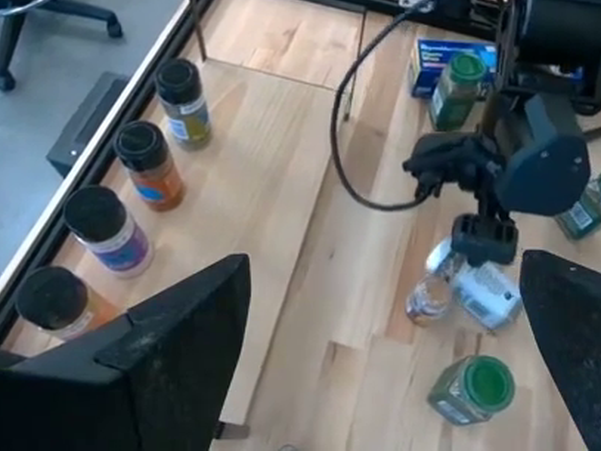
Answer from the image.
[request] Splitting the photo into two halves along a vertical line through the gripper, is the cap near (53, 290) missing from the left or right part?
[reply] Right.
[request] With y measured upward from the image's bottom edge, is the y of the orange-labelled jar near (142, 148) less than the y of the cap near (53, 290)?
[reply] No.
[request] When the gripper slides sideways to push the cap near (53, 290), which side of the gripper leads, right or left, from the camera's view?
[reply] Left.
